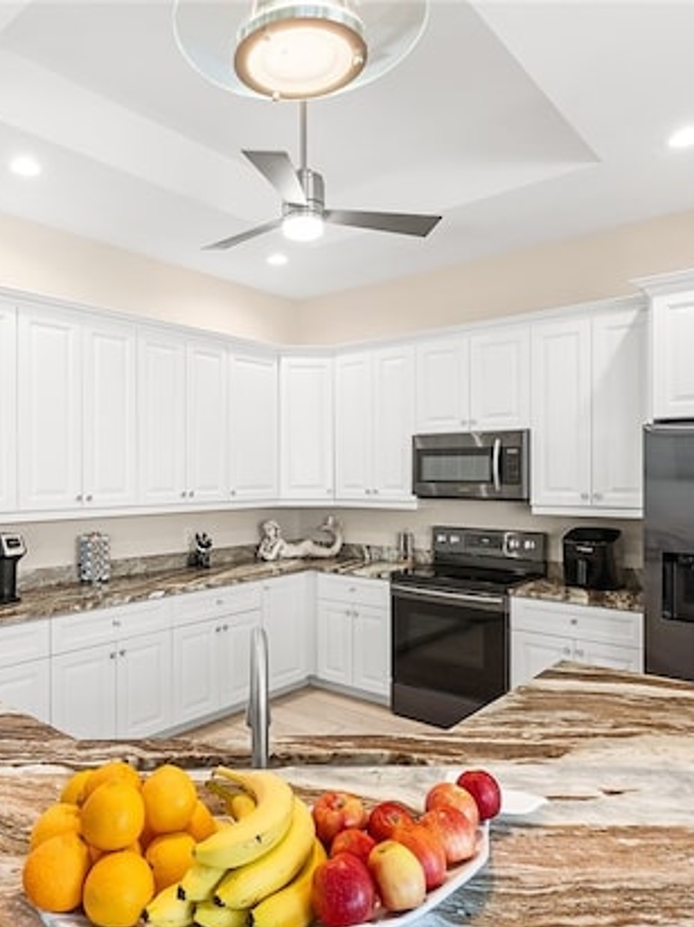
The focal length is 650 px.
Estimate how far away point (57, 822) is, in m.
0.832
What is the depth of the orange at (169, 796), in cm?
81.9
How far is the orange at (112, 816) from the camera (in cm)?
77.0
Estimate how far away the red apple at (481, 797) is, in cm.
103.0
